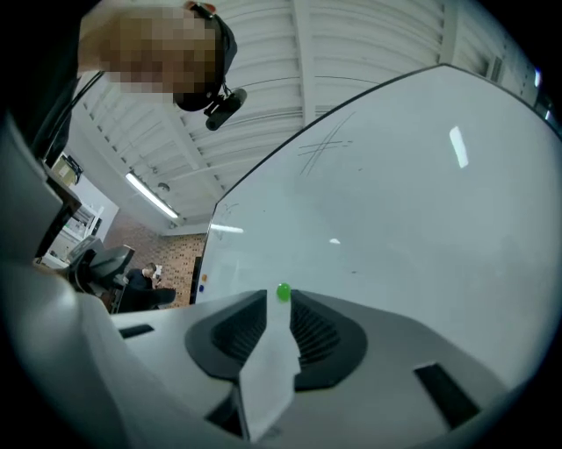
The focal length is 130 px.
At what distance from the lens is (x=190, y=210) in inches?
102.72

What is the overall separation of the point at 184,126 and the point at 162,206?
1.352 meters

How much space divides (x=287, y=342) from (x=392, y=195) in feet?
0.905

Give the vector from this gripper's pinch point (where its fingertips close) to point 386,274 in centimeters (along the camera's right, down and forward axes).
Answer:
(13.6, 1.0, 2.5)

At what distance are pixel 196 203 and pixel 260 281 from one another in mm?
2785

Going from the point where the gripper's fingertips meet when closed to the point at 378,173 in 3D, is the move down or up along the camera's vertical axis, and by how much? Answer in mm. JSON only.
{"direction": "up", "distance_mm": 135}

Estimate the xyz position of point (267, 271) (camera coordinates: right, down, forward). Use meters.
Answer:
(-0.028, 0.098, 0.257)

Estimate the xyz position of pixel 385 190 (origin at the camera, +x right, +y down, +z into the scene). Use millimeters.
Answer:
(157, -49, 168)

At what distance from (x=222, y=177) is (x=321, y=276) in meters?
2.154

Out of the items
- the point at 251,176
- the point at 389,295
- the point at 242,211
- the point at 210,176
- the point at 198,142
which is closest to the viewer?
the point at 389,295

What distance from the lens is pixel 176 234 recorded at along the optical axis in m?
2.681

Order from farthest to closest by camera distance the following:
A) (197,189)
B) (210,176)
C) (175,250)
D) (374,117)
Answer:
(175,250) → (197,189) → (210,176) → (374,117)

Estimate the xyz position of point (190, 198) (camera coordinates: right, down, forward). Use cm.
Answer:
(-178.2, -47.5, 228.6)

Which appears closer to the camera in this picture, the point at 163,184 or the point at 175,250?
the point at 163,184

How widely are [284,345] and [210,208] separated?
2850 mm

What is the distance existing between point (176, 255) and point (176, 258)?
0.065 m

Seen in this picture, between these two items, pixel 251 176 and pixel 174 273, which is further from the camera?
pixel 174 273

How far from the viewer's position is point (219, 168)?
1784 mm

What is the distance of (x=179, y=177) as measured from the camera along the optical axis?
1640 millimetres

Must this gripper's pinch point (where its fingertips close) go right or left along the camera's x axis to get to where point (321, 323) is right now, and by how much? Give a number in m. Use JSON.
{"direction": "right", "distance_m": 0.031}

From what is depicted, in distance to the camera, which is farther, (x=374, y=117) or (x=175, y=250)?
(x=175, y=250)

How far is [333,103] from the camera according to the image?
1.069m

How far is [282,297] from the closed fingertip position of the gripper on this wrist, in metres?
0.129

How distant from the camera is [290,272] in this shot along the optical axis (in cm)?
22.3

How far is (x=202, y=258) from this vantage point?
21.39 inches

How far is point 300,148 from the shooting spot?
35.6cm

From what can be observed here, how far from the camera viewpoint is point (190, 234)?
2644mm
